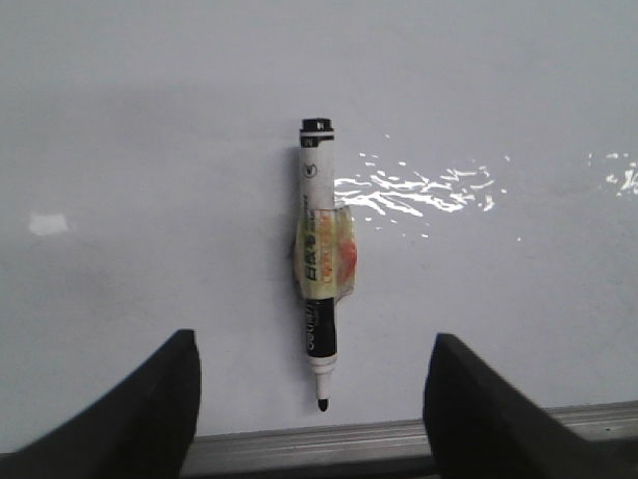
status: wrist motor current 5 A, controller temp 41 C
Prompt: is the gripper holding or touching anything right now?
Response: No, the gripper looks open and empty.

Prompt: What distance is point (285, 261) from the camera at (mm)? Number only.
Response: 254

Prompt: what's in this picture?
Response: A black and white marker lies with a small orange and green item on a glossy pale surface, with two dark gripper fingers at the bottom.

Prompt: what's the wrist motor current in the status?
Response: 5 A

Prompt: please estimate depth for the black-and-white marker at (319, 267)
Measure in mm. Number only.
Response: 229

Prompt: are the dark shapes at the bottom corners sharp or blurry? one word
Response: Blurry

Prompt: Compute the depth of point (210, 313) in camera coordinates. Measure in mm. Number only.
Response: 255

Prompt: Camera-wise, point (441, 364) or point (454, 158), which is closer?
Response: point (441, 364)

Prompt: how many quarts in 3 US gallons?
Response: 12 quarts

